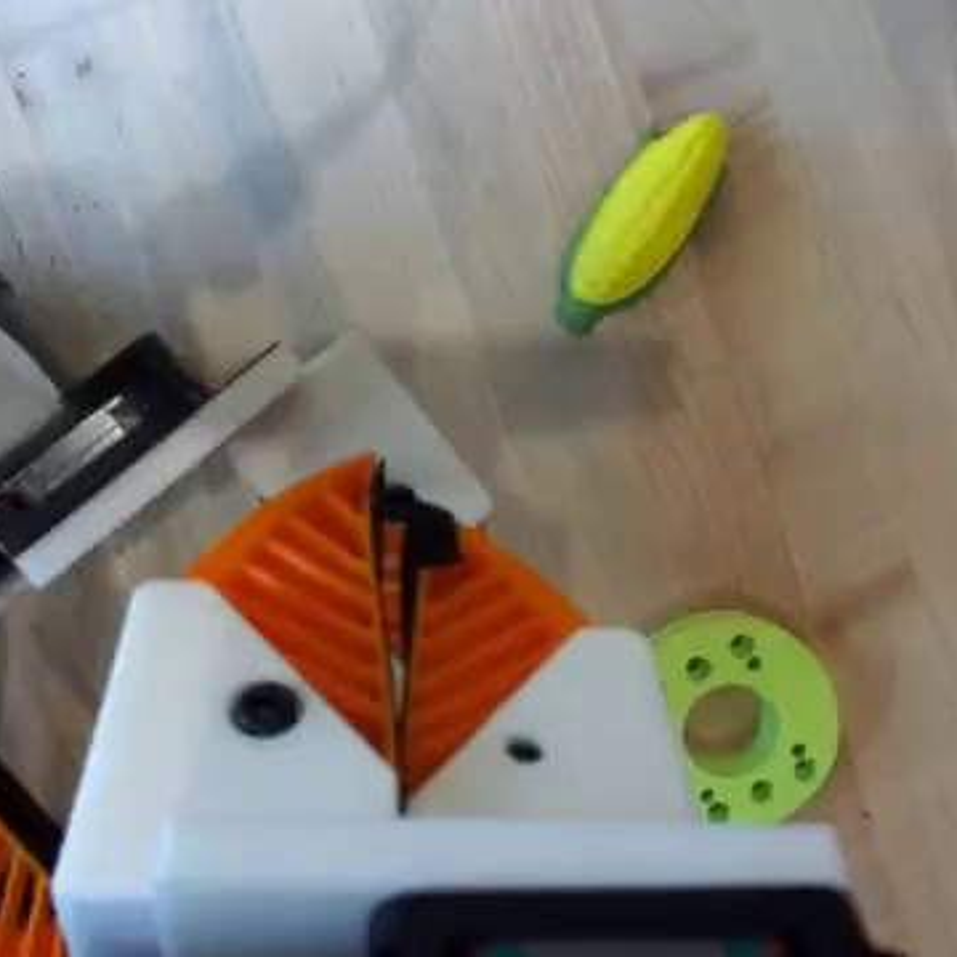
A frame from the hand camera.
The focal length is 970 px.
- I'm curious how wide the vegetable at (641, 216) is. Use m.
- 0.034 meters
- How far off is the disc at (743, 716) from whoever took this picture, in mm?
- 398 millimeters
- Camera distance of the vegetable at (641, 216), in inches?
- 13.7 inches
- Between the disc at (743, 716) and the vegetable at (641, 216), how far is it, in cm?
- 20.6 centimeters
